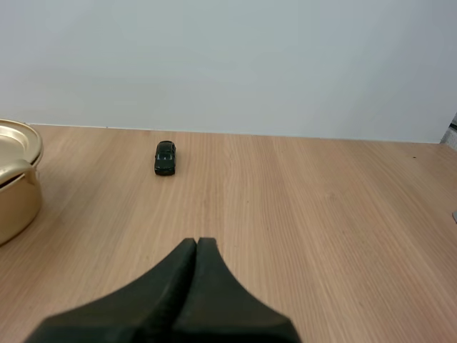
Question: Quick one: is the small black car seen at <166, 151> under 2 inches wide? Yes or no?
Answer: Yes

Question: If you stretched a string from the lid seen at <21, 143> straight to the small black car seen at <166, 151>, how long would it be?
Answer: It comes to 6.4 inches.

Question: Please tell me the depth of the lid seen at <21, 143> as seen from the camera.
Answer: It's 11.4 inches away.

